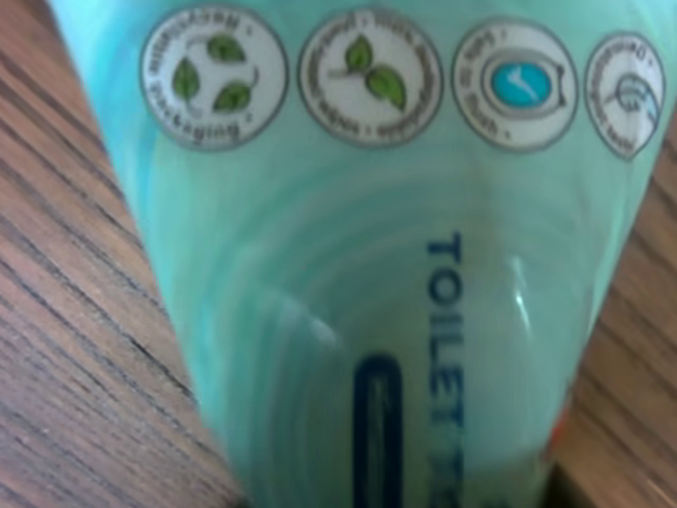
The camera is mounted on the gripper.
[INFO] the teal packet seen at [377, 236] z distance from camera: 7.2 centimetres
[INFO] spatial distance the teal packet seen at [377, 236] to the surface at [135, 156]: 3.9 centimetres
[INFO] the surface at [323, 140] depth estimate: 7.2 centimetres
